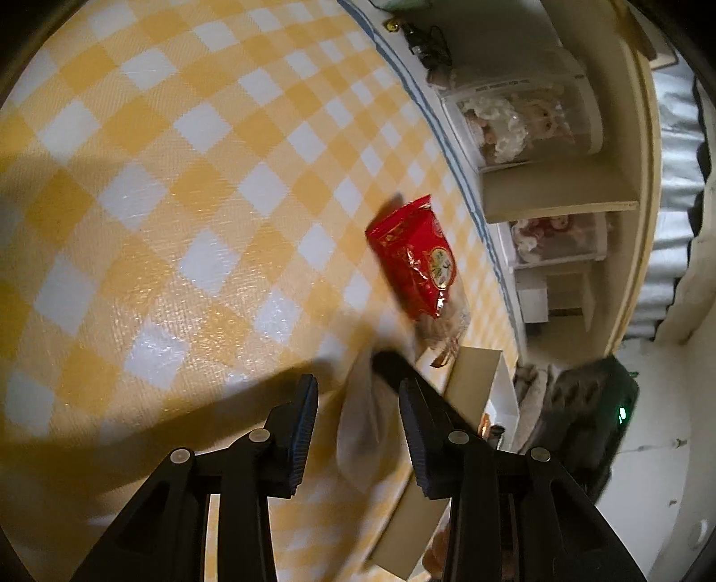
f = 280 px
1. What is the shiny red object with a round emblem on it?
It is a small red snack or candy packet.
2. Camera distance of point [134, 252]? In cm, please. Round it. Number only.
8
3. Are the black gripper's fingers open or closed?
Open
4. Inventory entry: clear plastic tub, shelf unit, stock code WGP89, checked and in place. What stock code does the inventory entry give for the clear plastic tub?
WGP89
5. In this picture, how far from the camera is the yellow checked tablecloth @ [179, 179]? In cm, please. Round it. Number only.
9
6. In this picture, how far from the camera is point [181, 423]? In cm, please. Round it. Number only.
9
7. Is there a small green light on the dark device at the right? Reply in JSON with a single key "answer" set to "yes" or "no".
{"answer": "yes"}
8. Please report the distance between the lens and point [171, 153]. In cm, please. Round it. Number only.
9
